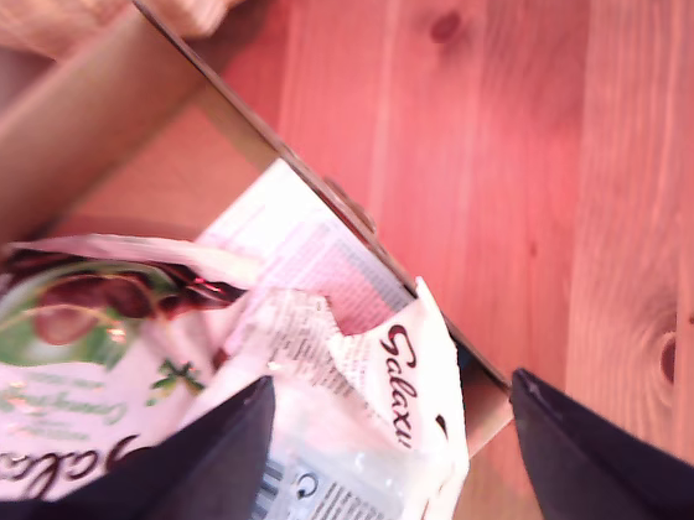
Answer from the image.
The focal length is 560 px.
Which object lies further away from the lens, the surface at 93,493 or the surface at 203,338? the surface at 203,338
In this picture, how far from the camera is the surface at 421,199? around 24.3 cm
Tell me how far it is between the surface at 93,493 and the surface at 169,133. around 20.2 cm
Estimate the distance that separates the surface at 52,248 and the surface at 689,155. around 27.2 cm
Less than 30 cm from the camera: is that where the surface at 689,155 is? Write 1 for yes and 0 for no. 1
